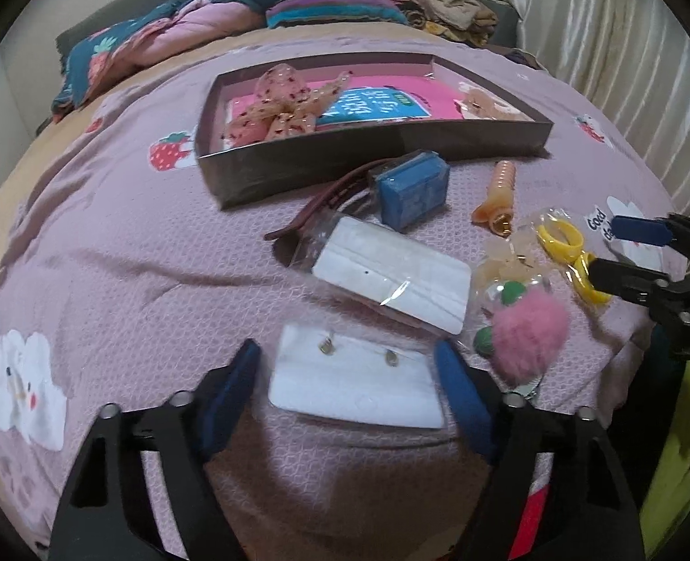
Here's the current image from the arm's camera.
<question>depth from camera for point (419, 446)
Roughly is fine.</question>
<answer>9 cm</answer>
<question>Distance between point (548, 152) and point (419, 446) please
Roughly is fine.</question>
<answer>30 cm</answer>
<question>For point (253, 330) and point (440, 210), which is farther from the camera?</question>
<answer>point (440, 210)</answer>
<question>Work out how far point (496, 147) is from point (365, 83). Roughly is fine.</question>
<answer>19 cm</answer>
